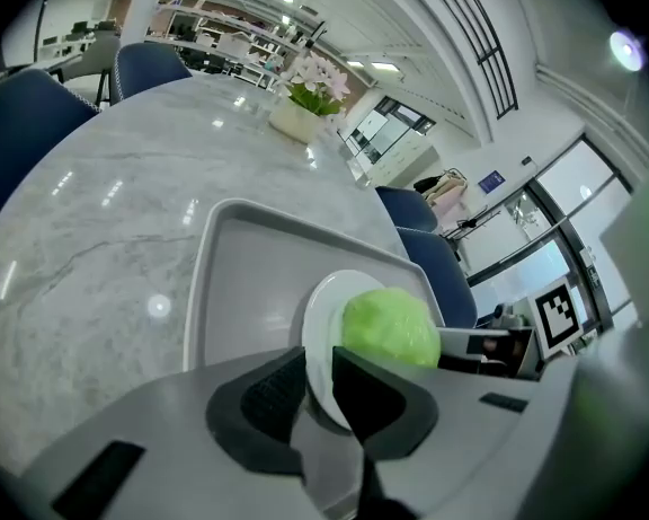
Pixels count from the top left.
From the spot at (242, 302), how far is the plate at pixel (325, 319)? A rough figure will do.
around 69 millimetres
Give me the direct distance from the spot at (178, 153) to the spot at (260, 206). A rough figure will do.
around 147 millimetres
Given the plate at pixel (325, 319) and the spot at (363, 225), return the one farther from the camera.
the spot at (363, 225)
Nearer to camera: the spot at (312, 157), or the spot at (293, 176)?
the spot at (293, 176)
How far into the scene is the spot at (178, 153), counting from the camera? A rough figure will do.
around 151 millimetres
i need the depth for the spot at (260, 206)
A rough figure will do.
around 145 millimetres
